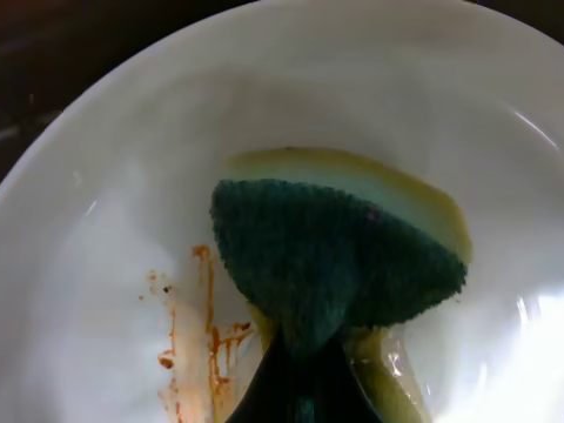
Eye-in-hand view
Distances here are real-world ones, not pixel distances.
* **direct distance point (x=342, y=303)–point (x=22, y=336):** 8 cm.
* **point (x=384, y=103) range from camera:** 10 cm.
* **point (x=342, y=303) depth:** 8 cm.
* **camera depth of point (x=139, y=172):** 10 cm.
* **point (x=22, y=336) depth from viewpoint:** 10 cm.
